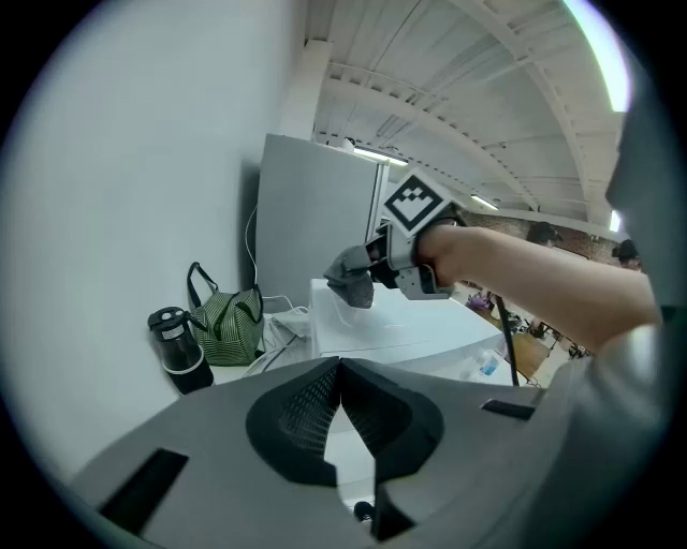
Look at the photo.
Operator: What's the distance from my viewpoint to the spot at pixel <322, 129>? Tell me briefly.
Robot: I'd estimate 2047 mm.
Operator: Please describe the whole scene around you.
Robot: This is an indoor room with a white wall on the left, a white beamed ceiling and bright strip lights. A large grey appliance or cabinet stands behind a white surface, where an arm fitted with a device bearing a black-and-white marker is holding a grey cloth. A striped bag and a dark-lidded container sit near the wall, and other people can be seen in the background on the right.
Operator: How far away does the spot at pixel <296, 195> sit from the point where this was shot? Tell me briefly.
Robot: Somewhere near 626 mm.
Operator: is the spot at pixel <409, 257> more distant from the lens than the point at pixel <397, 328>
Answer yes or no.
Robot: No.
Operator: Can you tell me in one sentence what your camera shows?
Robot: A person's arm reaches over a white surface with a gripper device holding a grey cloth, next to a tall grey cabinet or fridge and a striped bag by the wall.
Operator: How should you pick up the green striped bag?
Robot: Lift it by its dark handle.
